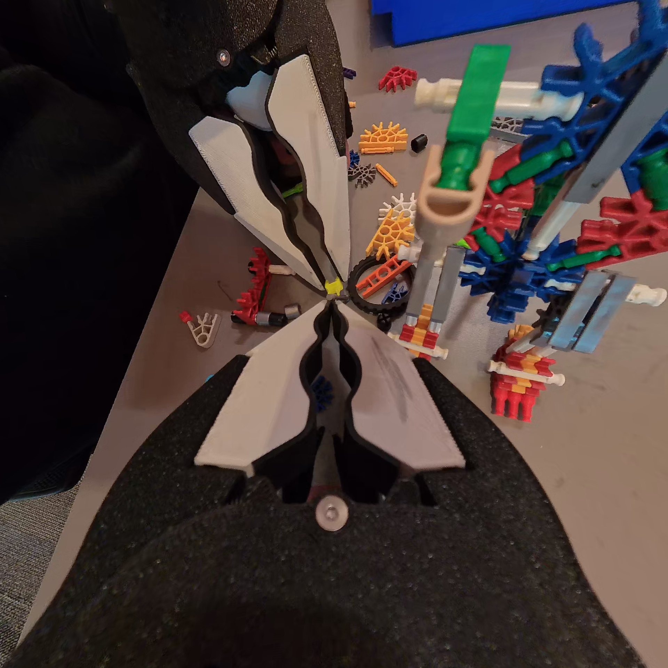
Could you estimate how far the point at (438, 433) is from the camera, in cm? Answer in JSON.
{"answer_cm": 7.1}
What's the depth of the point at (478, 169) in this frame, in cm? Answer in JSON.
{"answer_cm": 4.3}
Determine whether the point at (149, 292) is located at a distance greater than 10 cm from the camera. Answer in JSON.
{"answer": true}
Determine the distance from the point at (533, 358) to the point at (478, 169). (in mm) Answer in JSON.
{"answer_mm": 123}
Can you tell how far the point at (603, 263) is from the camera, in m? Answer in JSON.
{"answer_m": 0.085}
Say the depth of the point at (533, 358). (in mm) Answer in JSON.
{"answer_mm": 134}
